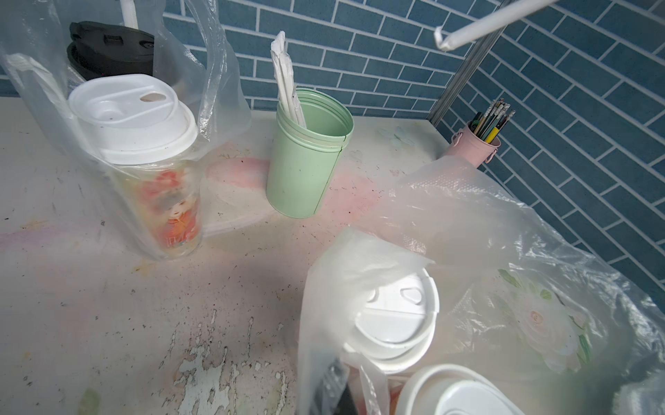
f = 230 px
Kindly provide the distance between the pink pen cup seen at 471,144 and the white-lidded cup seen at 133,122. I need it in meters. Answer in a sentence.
In the real scene, the pink pen cup seen at 471,144 and the white-lidded cup seen at 133,122 are separated by 0.643 m, point to point.
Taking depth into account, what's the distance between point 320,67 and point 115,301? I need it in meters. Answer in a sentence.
A string stretched from point 320,67 to point 115,301 would measure 0.570 m.
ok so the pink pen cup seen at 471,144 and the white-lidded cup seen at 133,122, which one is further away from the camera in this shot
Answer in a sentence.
Between the pink pen cup seen at 471,144 and the white-lidded cup seen at 133,122, the one lying at greater depth is the pink pen cup.
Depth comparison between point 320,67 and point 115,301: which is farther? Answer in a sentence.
Between point 320,67 and point 115,301, the more distant from the lens is point 320,67.
